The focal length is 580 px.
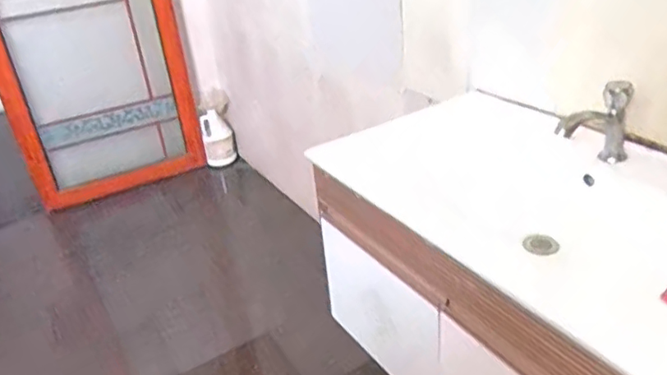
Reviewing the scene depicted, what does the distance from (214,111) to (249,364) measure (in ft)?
4.297

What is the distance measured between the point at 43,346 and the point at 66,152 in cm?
114.6

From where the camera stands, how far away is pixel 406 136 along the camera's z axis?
1.142m

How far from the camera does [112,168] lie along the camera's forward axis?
2292 millimetres

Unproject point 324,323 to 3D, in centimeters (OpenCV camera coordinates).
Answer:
(-2.0, 31.9, 136.1)

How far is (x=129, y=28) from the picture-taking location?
2.106 m

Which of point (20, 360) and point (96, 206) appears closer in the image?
point (20, 360)

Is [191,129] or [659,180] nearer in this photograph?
[659,180]

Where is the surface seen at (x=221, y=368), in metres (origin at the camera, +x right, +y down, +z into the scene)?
(-0.266, 0.430, 1.378)

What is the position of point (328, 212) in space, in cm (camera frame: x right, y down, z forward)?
(-1.1, 5.1, 118.3)

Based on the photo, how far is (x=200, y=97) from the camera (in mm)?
2398

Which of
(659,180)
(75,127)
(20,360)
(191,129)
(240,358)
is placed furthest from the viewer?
(191,129)

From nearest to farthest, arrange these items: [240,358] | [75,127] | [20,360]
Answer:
1. [20,360]
2. [240,358]
3. [75,127]

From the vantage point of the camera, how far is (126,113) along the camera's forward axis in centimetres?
211.6

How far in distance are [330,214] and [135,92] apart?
1.689 metres

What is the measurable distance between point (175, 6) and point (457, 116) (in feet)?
5.027

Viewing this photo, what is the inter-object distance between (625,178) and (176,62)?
1907 millimetres

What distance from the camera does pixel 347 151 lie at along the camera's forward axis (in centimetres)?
110.1

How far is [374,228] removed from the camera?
3.683ft

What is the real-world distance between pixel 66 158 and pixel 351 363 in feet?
4.651

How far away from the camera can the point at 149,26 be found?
2311 millimetres

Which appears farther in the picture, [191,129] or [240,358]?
[191,129]

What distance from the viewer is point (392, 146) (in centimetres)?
113.3
